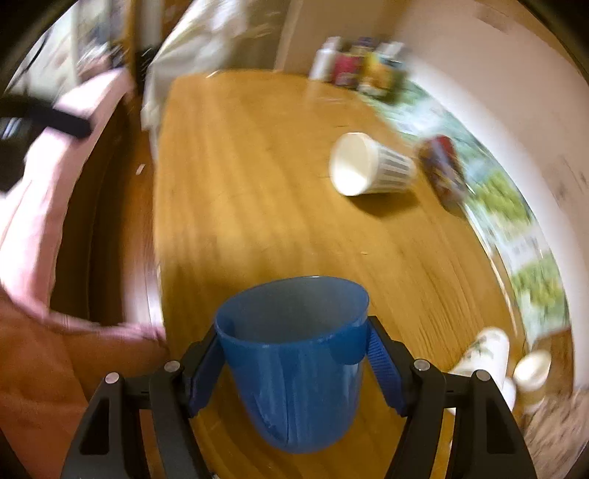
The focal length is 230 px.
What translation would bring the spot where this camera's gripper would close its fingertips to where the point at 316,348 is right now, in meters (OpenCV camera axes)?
(0.005, -0.006, -0.054)

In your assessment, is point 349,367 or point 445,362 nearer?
point 349,367

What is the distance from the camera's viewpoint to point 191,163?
22.4cm

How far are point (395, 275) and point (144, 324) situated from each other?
3.076 feet

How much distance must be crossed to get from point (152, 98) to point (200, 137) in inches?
18.43

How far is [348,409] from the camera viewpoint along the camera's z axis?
10.2 cm

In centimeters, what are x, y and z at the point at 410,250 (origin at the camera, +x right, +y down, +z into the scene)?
(13.0, -1.1, 24.1)

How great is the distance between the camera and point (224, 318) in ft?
0.33

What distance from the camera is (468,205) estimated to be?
33.8cm

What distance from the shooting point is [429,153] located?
0.29 metres

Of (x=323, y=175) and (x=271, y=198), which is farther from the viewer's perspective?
(x=323, y=175)

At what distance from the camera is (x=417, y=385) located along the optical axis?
6.3 centimetres

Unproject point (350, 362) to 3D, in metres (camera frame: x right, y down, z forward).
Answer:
(0.022, 0.043, 0.087)

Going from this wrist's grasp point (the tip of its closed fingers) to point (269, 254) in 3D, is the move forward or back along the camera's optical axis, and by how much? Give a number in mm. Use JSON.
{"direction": "forward", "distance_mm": 68}

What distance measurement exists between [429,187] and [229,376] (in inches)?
14.97

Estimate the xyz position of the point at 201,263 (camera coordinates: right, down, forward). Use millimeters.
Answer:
(-81, 2, 179)

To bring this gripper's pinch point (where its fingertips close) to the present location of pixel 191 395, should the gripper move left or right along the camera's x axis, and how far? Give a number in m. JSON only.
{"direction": "left", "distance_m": 0.038}

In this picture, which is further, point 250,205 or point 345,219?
point 345,219

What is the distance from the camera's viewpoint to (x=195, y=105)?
0.28 meters

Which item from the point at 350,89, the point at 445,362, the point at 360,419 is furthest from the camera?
the point at 350,89

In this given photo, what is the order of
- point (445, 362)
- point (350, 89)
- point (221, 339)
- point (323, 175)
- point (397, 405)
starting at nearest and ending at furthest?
point (397, 405) → point (221, 339) → point (445, 362) → point (323, 175) → point (350, 89)

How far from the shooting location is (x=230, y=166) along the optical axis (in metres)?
0.23

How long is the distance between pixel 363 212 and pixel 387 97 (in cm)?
47.2

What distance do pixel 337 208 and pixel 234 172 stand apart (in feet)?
0.40

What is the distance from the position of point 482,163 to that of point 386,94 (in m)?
0.31

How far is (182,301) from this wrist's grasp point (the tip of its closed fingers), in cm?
9.9

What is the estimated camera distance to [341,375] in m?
0.09
